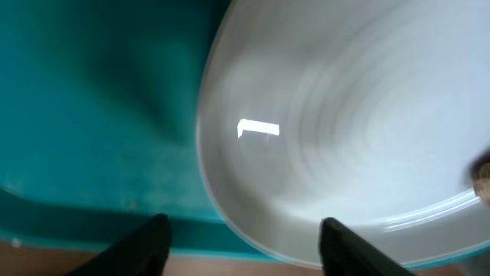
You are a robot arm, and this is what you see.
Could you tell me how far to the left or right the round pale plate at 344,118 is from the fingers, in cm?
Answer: 4.3 cm to the right
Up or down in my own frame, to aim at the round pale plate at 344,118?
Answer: up
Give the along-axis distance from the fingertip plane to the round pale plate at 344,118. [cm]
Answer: 2.7 cm
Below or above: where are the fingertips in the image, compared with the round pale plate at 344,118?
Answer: below
